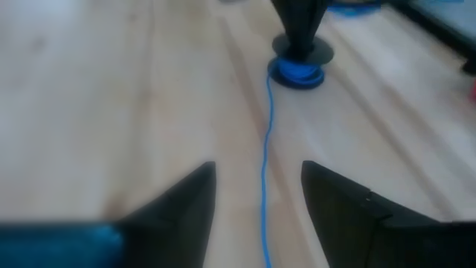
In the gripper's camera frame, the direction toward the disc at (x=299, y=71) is up.
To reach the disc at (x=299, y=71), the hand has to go right.
